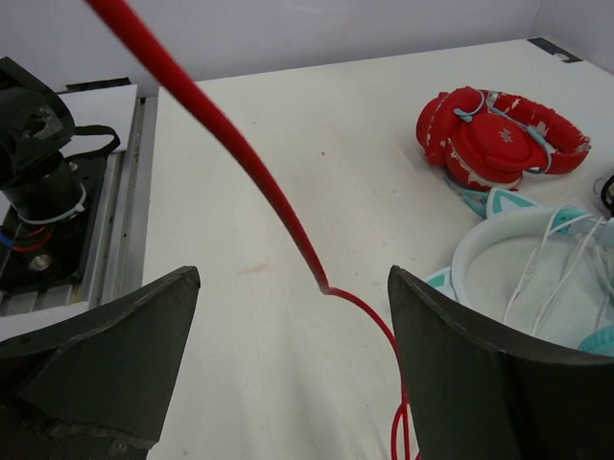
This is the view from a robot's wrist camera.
Question: the headphones at (x=489, y=136) less than 0.7 metres from the end effector fingertips
(Y/N)
Answer: Y

